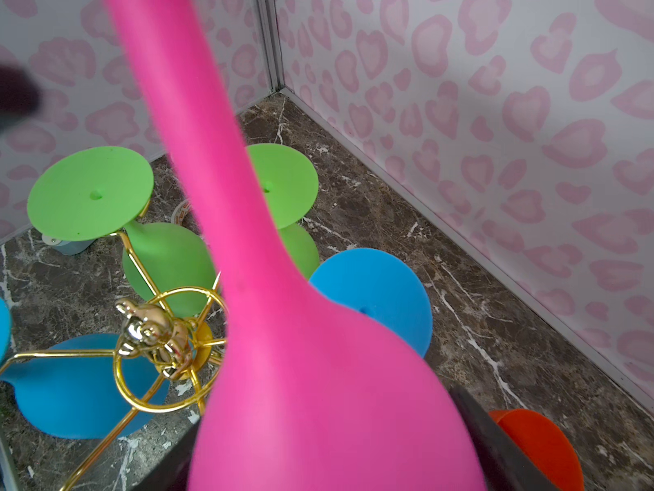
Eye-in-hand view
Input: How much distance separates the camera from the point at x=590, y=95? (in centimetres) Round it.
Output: That's 29 cm.
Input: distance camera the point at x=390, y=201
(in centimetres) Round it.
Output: 57 cm, roughly.
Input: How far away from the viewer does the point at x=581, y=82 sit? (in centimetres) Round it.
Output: Around 29 cm.
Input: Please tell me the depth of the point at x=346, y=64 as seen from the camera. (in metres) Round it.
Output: Close to 0.54 m.
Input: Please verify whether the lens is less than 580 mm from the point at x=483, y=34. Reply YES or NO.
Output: YES
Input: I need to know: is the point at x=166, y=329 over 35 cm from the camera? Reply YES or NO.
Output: NO
